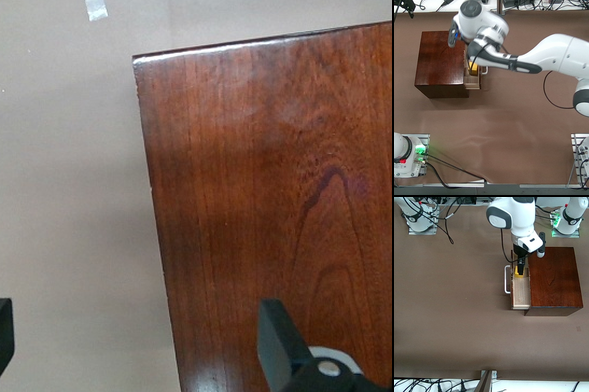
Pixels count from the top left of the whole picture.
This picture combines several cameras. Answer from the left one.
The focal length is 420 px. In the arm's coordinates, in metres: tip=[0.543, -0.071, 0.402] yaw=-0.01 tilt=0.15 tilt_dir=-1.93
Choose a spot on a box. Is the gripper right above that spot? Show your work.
Box: pixel (309, 196)
Where the gripper would land: (161, 175)
Offset right in the picture ≈ 0.127 m
Offset up in the picture ≈ -0.021 m
Picture right, in the arm's axes = (cos(yaw), sin(yaw)) = (cos(-0.01), sin(-0.01)) = (1.000, -0.010)
Picture up, in the arm's axes = (-sin(yaw), cos(yaw)) = (0.010, 1.000)
Move = offset right × picture right + offset up × picture up = 0.127 × (1.000, -0.010) + (-0.021) × (0.010, 1.000) = (0.127, -0.022) m
Target = tip + move = (0.543, -0.071) + (0.127, -0.022) = (0.670, -0.093) m
Length of the move = √(0.127² + (-0.022)²) = 0.129 m
Lined up (within 0.02 m)? 0.129 ≥ 0.02, so no
